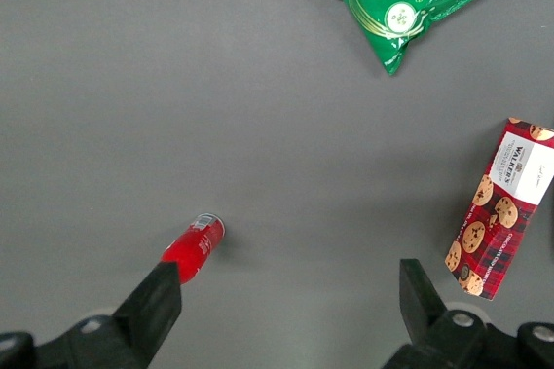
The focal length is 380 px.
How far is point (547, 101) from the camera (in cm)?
53.0
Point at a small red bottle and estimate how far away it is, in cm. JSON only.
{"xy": [191, 249], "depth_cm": 48.4}
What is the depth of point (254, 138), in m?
0.569
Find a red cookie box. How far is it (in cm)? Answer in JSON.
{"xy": [527, 159], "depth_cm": 46.4}
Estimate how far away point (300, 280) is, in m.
0.607
